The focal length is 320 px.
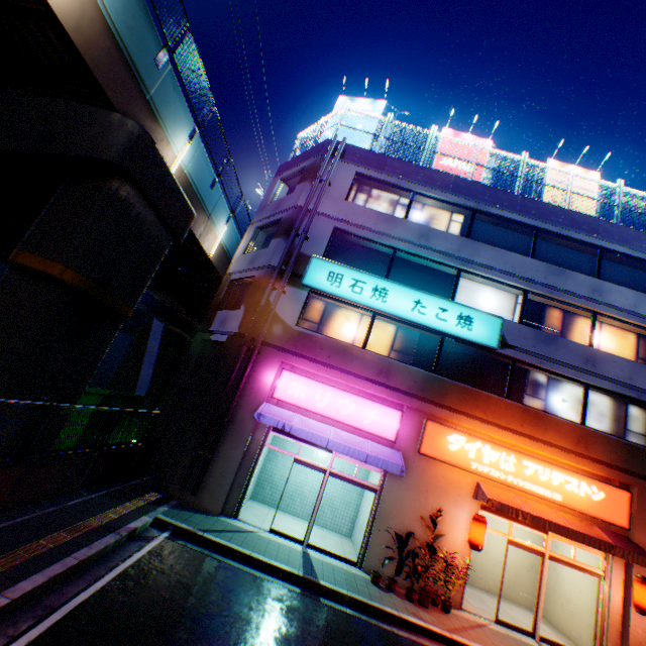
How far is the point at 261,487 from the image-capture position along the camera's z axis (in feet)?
44.6

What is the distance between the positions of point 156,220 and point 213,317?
16.8ft

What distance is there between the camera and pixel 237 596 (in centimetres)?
695

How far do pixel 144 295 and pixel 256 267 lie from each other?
1726 centimetres

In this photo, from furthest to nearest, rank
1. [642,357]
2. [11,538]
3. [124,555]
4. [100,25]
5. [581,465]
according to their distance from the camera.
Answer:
[642,357], [581,465], [100,25], [124,555], [11,538]

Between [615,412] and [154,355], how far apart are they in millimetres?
41625

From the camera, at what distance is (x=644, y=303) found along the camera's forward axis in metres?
12.9

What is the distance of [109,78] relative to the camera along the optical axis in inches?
314

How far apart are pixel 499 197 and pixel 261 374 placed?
41.6 ft

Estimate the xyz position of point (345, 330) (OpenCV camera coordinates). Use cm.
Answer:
(90, 30, 1287)

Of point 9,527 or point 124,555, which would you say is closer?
point 9,527

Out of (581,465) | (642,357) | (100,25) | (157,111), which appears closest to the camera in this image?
(100,25)

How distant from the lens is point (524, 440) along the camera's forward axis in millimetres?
11195

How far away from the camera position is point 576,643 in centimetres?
1061

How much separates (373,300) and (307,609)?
932 centimetres

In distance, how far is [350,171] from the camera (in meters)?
14.4

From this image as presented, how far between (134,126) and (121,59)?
1529 mm

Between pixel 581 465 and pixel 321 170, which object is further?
pixel 321 170

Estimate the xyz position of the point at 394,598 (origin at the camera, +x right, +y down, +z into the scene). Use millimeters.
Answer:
(2005, 7751, 9102)

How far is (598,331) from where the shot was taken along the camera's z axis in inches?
516

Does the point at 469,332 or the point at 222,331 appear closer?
the point at 469,332

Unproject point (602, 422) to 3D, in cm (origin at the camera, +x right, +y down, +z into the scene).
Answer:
(1042, 371, 1206)

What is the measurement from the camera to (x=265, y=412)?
11000mm
